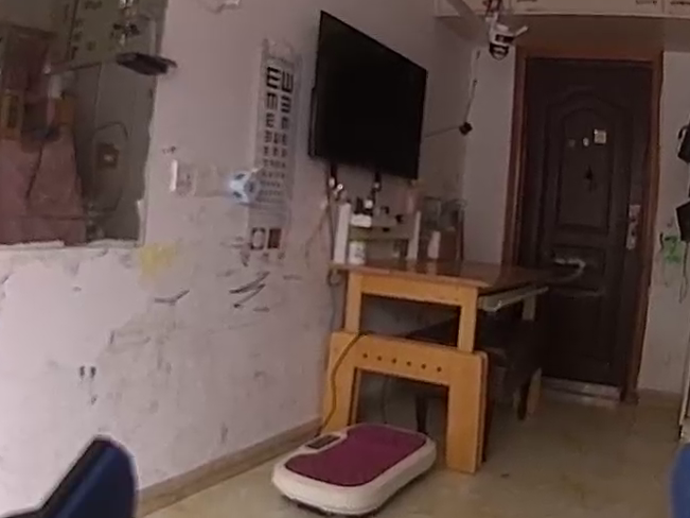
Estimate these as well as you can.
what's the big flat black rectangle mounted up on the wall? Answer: it's a flat-screen tv.
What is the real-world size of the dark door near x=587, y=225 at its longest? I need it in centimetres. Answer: ~181 centimeters
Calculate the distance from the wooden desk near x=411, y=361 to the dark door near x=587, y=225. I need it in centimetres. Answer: ~157 centimeters
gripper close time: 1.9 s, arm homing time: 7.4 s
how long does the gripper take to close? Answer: the gripper takes 1.9 s to close.
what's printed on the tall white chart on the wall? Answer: rows of black e shapes that get smaller
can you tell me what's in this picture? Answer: it's a room with a scuffed white wall, a wall-mounted tv, a wooden table, a purple and white platform on the floor and a dark door at the back.
